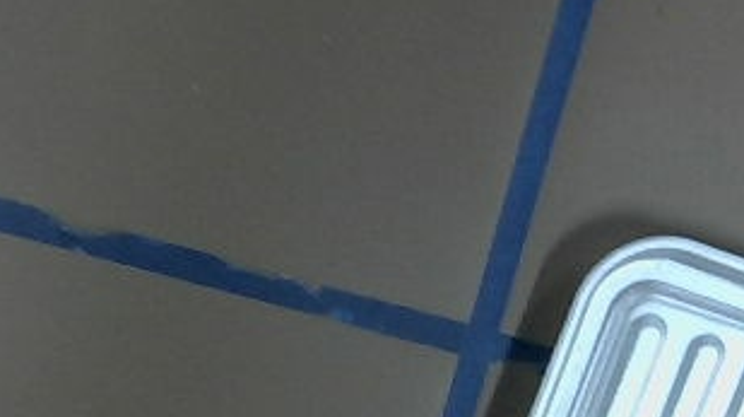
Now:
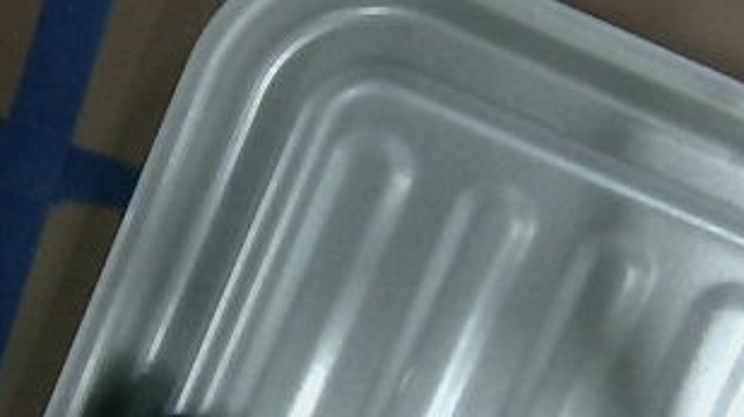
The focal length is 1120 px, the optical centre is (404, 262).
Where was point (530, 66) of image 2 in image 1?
[722, 280]
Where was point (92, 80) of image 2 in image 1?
[510, 302]
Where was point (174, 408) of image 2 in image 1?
out of view
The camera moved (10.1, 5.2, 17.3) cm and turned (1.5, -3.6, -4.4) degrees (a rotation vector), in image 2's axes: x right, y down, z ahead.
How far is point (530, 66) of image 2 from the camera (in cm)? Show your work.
In image 1: (722, 280)
Lens distortion: small
Corrected for the turn = (722, 280) rotated by (-1.5, 3.6, 4.4) degrees = (796, 338)
Parallax in y = 338 - 66 = 272 px
Pixels from centre = 338 - 262 = 76 px
Depth = (focal length * move down - pixels from centre * move ahead) / parallax = (1120 * 5.2 - 76 * 17.3) / 272 = (5824 - 1314.8) / 272 = 4509.2 / 272 = 16.6 cm
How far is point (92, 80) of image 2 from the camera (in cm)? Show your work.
In image 1: (510, 302)
Lens distortion: small
Corrected for the turn = (510, 302) rotated by (-1.5, 3.6, 4.4) degrees = (577, 343)
Parallax in x = 577 - 92 = 485 px
Pixels from centre = 577 - 404 = 173 px
Depth = (focal length * move right - pixels from centre * move ahead) / parallax = (1120 * 10.1 - 173 * 17.3) / 485 = (11312 - 2992.9) / 485 = 8319.1 / 485 = 17.2 cm
